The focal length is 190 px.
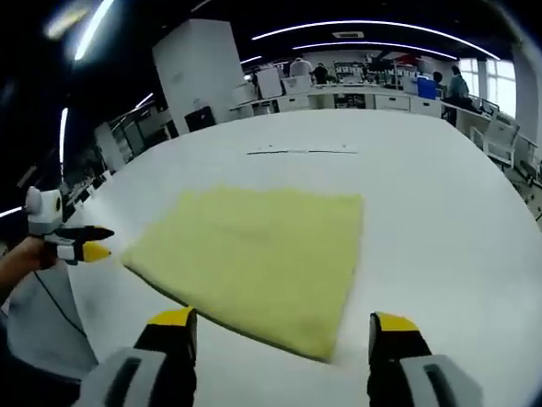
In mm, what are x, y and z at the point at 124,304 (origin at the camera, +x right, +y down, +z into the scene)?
(-214, 137, 192)

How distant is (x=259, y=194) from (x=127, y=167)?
4.971ft

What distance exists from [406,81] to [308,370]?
10.012ft

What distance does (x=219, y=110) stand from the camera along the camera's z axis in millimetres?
2663

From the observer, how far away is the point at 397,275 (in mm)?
153

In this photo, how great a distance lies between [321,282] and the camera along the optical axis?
17.3 cm

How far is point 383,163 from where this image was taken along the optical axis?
13.25 inches

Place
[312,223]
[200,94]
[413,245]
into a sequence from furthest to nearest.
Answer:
1. [200,94]
2. [312,223]
3. [413,245]

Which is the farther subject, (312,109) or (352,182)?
(312,109)

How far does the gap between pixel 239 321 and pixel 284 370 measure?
0.064 metres

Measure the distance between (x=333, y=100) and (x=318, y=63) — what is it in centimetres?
229.7

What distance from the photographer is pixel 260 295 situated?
17.7 cm

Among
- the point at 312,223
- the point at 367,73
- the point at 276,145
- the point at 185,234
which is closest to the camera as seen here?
the point at 312,223

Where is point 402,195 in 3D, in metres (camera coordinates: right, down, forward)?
(0.199, -0.017, 0.247)

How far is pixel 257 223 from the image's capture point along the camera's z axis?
0.883ft

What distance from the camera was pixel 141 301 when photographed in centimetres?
19.3

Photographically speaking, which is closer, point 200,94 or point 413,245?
point 413,245

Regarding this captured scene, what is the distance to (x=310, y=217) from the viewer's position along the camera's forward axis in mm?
253

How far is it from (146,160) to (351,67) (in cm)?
596.4

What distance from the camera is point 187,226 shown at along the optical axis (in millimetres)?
303

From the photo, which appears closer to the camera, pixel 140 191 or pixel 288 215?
pixel 288 215

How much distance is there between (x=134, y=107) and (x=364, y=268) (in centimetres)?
649.1

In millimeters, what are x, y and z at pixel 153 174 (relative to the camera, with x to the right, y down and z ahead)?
(-484, -130, 691)
